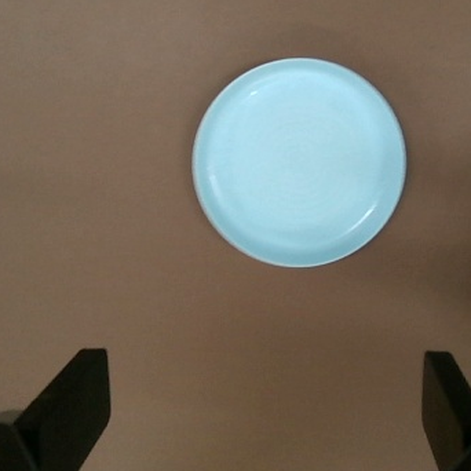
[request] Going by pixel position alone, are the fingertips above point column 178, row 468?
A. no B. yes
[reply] B.
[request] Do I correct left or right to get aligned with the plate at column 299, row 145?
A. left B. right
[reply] B.
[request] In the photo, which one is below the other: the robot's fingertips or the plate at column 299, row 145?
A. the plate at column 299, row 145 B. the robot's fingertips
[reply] B.
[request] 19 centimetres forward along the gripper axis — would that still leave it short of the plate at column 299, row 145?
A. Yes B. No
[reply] A.
